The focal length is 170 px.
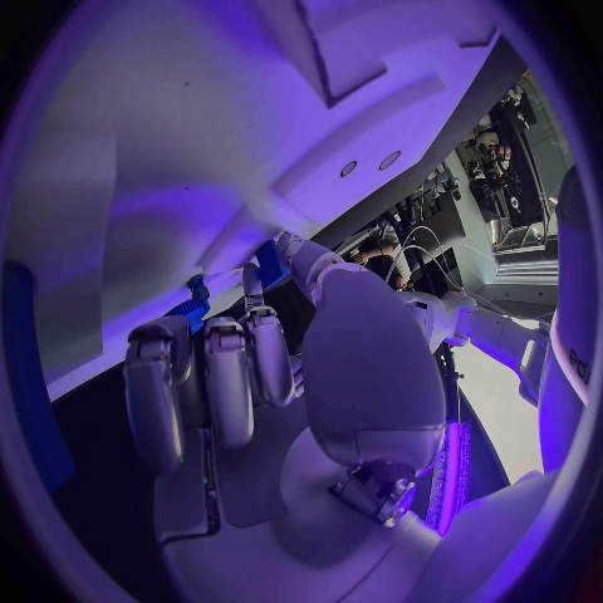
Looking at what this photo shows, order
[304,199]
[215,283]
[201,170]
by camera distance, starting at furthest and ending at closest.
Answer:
[215,283] → [304,199] → [201,170]

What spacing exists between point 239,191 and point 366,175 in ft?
0.328

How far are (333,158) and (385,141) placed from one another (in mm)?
40

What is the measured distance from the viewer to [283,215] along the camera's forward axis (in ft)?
0.376

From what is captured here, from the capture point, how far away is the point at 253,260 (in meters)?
0.143

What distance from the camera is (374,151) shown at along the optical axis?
85mm

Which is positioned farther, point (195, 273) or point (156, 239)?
point (195, 273)

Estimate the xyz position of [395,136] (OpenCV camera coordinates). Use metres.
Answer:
(0.062, -0.084, 0.077)

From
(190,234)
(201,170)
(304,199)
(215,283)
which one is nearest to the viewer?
(201,170)

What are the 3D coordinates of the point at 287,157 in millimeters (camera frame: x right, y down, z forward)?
(-5, -54, 69)

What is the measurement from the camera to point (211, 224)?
7.8 cm

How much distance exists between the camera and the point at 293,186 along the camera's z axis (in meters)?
0.083

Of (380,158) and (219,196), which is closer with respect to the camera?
(219,196)

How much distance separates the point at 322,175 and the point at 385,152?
5.5 centimetres

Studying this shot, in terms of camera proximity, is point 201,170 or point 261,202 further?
point 261,202

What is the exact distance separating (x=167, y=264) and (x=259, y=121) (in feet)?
0.250

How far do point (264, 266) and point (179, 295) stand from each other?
0.249 feet

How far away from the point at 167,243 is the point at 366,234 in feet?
5.331

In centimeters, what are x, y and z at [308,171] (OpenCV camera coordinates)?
(0.6, -5.4, 7.8)

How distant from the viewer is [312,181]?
0.085m

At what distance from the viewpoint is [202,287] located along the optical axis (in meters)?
0.118

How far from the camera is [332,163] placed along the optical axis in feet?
0.261

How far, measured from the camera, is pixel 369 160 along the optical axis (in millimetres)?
93
